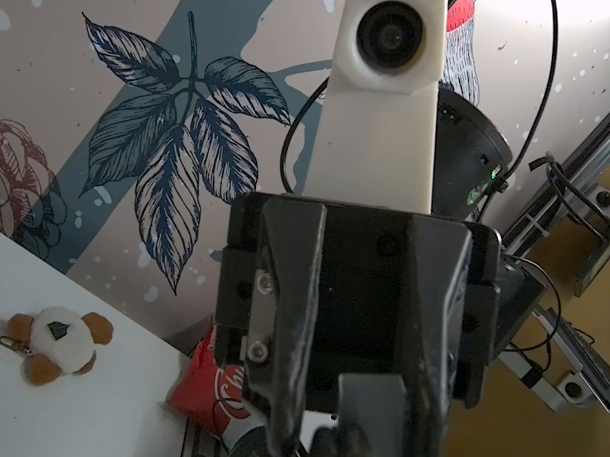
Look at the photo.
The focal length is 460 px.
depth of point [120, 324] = 64.8 centimetres
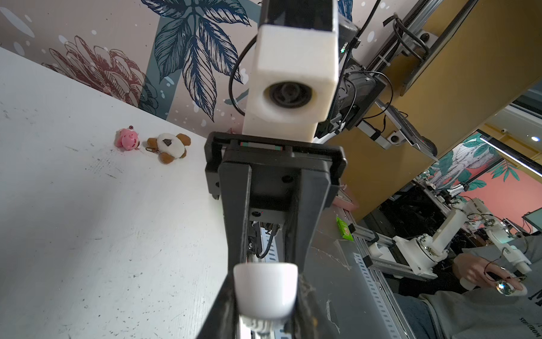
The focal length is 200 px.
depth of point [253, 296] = 7.1 centimetres
